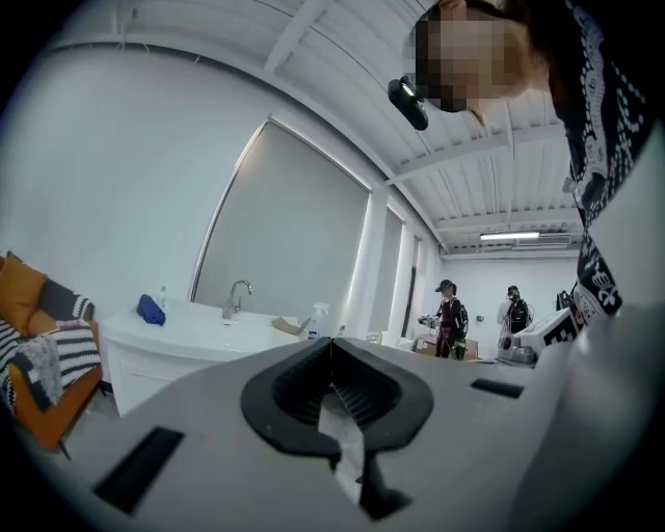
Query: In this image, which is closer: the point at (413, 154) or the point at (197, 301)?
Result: The point at (197, 301).
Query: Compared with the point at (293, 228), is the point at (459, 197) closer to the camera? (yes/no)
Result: No.
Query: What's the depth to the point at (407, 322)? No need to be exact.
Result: Approximately 2.9 m.
